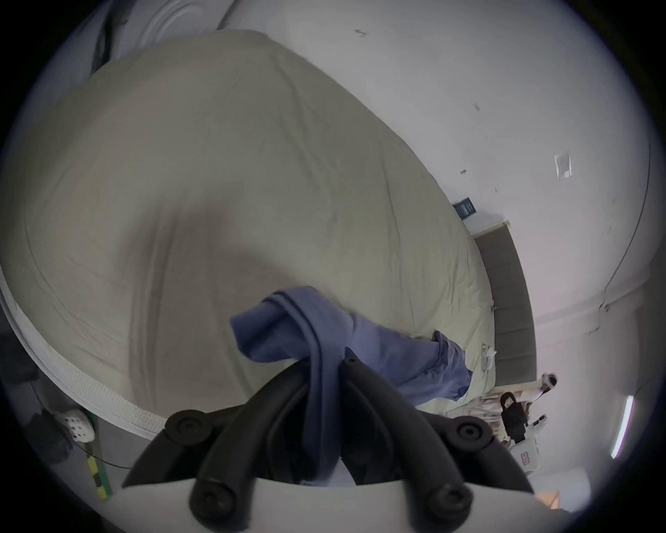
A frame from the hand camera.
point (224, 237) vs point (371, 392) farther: point (224, 237)
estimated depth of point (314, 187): 0.31 meters
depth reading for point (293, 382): 0.07 meters
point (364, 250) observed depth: 0.35 meters
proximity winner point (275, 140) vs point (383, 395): point (383, 395)
